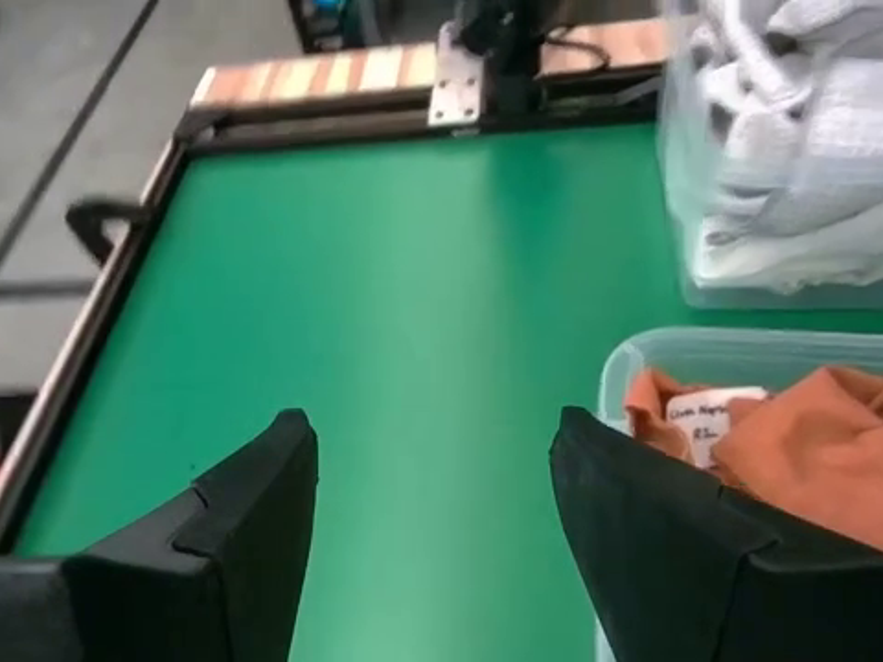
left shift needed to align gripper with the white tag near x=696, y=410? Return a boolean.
False
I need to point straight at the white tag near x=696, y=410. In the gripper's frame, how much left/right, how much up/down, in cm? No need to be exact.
The in-plane displacement from the gripper axis to the white tag near x=696, y=410 amounts to 13 cm to the right and 6 cm down.
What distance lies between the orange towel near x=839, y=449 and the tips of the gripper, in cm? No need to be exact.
My estimate: 20 cm.
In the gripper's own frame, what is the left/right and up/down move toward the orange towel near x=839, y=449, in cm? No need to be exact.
It's 17 cm to the right and 6 cm down in the gripper's frame.
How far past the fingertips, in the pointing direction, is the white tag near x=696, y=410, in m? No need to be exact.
Around 0.14 m to go.
